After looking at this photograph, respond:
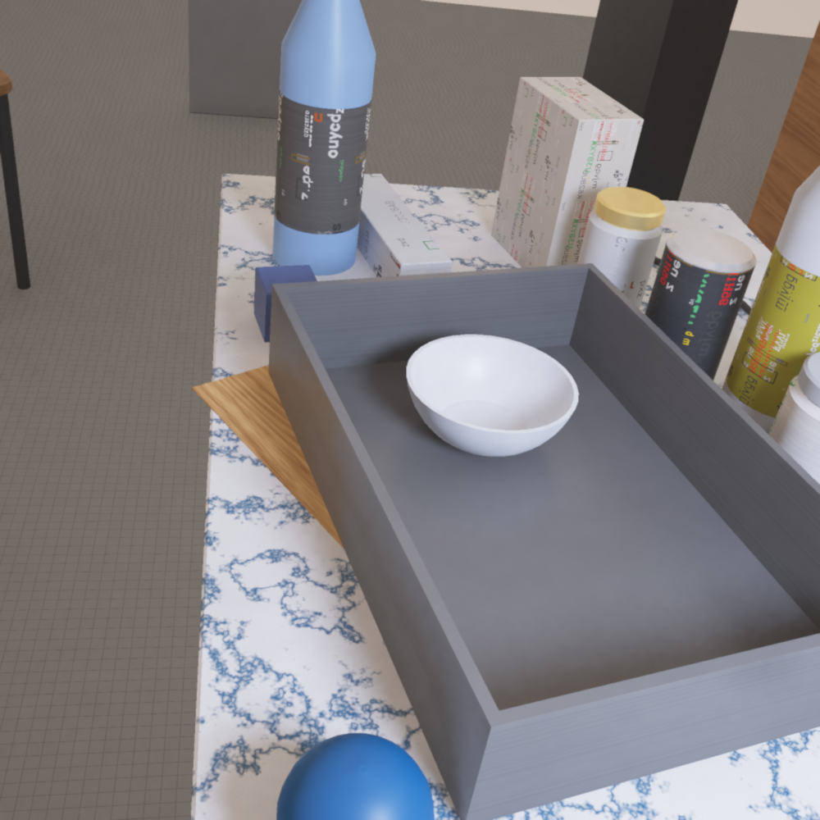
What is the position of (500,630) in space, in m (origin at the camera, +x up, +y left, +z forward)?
(-0.124, -0.051, 0.544)

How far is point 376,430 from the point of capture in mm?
681

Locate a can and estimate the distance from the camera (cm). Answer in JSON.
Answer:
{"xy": [700, 292], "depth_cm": 70.3}

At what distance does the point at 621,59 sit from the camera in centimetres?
174.2

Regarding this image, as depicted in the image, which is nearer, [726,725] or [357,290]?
[726,725]

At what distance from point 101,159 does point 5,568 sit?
5.323 ft

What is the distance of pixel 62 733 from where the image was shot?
127.3 cm

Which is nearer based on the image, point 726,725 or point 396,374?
point 726,725

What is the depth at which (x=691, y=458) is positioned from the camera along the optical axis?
672mm

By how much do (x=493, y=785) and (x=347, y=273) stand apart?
21.00 inches

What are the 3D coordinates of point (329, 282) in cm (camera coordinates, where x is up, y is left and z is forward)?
(9.1, 5.8, 69.7)

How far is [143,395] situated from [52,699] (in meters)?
0.71

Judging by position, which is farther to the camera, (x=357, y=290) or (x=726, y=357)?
(x=726, y=357)

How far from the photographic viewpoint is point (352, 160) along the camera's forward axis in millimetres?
811

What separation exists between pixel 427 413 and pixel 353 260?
11.24 inches

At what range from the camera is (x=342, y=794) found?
1.259 feet

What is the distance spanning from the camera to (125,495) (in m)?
1.66

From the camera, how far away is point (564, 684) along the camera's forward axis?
51.9 centimetres

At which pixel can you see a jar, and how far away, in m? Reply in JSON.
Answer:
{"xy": [624, 238], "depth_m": 0.778}
